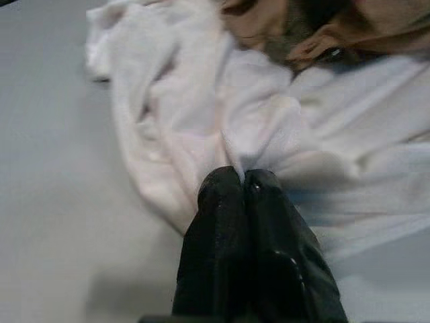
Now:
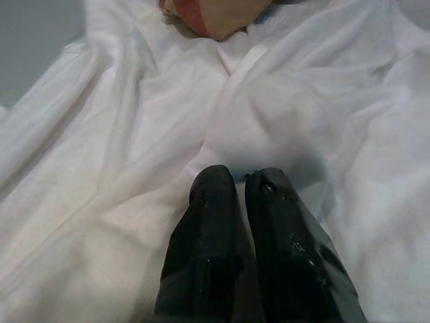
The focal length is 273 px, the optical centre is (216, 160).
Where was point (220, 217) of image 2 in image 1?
on the gripper
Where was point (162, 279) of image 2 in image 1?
on the gripper
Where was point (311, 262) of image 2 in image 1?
on the gripper
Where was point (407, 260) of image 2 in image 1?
out of view
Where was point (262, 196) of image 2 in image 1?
on the gripper
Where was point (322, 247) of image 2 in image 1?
on the gripper
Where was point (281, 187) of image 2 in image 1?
on the gripper
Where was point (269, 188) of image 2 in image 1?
on the gripper
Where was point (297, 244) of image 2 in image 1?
on the gripper
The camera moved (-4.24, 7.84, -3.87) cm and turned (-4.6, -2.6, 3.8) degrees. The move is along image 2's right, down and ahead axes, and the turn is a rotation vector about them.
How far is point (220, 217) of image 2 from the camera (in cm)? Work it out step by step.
Same point in image 1: it moves with the camera, so can't triangulate
Depth by eye ≈ 6.7 cm
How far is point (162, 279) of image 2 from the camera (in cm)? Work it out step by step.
Same point in image 1: it moves with the camera, so can't triangulate
Depth by eye ≈ 6.3 cm
